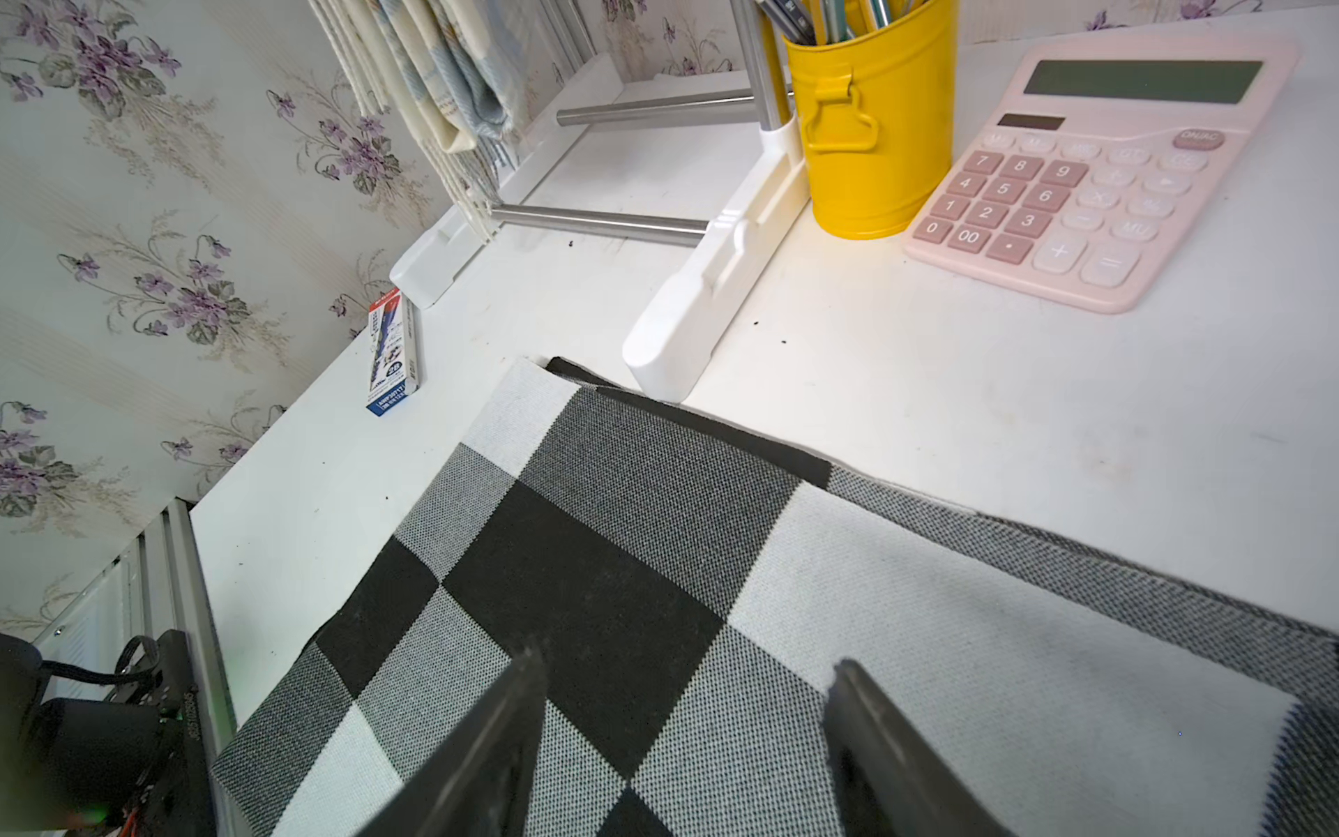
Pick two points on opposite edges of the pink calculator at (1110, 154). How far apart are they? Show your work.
True size ≈ 12.8 cm
Opposite edges: (1009, 85), (1197, 214)
Apparent size = √((1197 - 1009)² + (214 - 85)²) = 228 px
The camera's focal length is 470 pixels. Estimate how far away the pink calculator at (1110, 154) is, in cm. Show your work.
Distance = focal length × true size / apparent size = 470 × 12.8 / 228 = 26.4 cm
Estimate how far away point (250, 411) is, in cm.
55.0
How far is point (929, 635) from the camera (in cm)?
18.7
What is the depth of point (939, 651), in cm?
18.2
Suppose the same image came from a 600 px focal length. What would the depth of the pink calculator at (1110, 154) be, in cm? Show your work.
Distance = focal length × true size / apparent size = 600 × 12.8 / 228 = 33.7 cm
